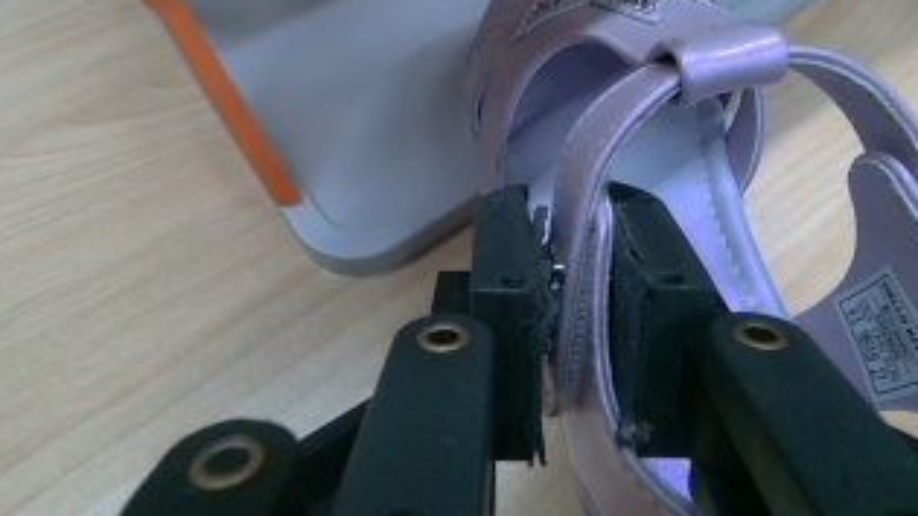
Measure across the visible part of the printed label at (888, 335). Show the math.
Actual span ≈ 2.2 cm
Endpoints: (866, 280), (913, 393)
Span in pixels = sqrt((913 - 866)^2 + (393 - 280)^2) = 122 px
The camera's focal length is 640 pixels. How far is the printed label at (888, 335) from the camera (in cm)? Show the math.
Distance = focal length * actual span / span in pixels = 640 * 2.2 / 122 = 11.5 cm
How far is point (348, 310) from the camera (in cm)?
18.6
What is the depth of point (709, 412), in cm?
7.1
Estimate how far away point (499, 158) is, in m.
0.141
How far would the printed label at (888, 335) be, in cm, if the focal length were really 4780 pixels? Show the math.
Distance = focal length * actual span / span in pixels = 4780 * 2.2 / 122 = 86.2 cm
